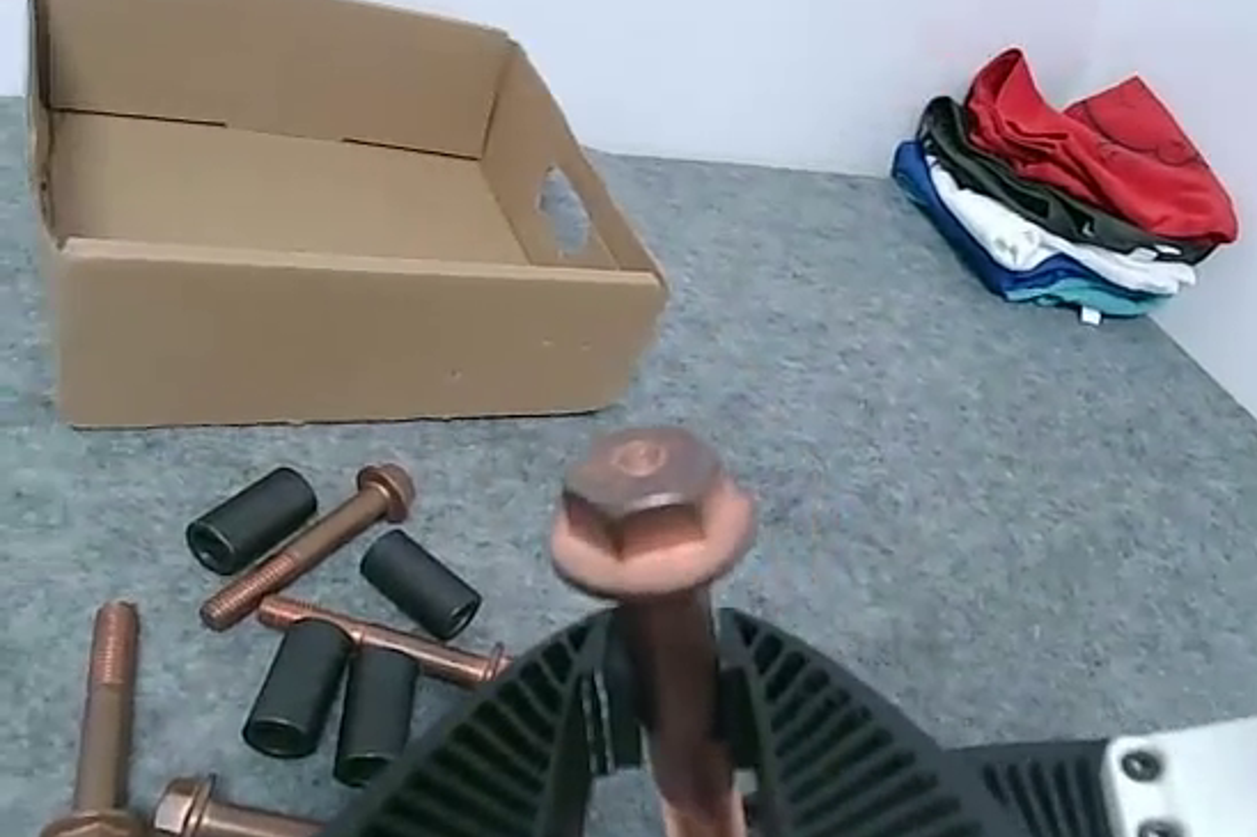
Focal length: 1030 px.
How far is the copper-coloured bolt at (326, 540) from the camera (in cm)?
30.8
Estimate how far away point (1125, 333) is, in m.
0.693
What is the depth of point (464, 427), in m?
0.383
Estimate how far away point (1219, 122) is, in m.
0.677
